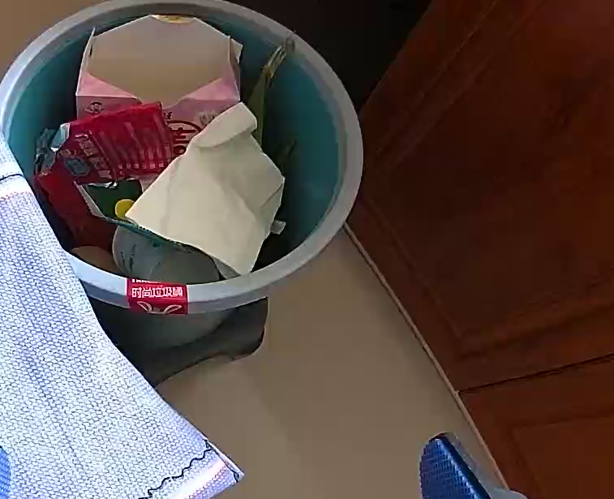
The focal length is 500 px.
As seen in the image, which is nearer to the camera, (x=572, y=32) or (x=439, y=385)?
(x=572, y=32)

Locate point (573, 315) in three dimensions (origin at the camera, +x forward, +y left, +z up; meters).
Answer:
(0.444, -0.266, -0.056)

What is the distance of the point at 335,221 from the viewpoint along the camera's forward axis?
11.21 inches

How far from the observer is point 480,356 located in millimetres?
589

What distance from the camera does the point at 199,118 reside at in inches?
13.47

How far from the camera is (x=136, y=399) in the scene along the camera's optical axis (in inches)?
7.00

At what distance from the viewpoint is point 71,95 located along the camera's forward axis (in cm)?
32.1

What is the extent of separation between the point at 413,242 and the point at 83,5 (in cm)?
70.1

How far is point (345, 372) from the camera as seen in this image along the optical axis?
68.1cm

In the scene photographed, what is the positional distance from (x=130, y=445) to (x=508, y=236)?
41.9 centimetres

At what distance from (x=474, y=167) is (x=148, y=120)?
31.3cm

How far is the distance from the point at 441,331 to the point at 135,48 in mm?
497

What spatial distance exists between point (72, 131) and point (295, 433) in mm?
479

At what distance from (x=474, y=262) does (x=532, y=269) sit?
3.06 inches

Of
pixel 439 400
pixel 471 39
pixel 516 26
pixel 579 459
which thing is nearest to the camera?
pixel 516 26

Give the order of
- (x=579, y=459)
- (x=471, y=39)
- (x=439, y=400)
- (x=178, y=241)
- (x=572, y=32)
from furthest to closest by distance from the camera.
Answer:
(x=439, y=400)
(x=579, y=459)
(x=471, y=39)
(x=572, y=32)
(x=178, y=241)

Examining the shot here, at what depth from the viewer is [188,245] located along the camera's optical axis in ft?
0.932

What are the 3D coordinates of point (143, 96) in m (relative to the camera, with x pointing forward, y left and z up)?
(0.319, 0.107, 0.106)

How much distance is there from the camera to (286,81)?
0.346 m

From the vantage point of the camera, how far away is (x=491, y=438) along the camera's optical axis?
63.2cm

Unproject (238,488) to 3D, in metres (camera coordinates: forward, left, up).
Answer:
(0.578, 0.079, -0.301)

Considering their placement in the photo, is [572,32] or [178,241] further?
[572,32]
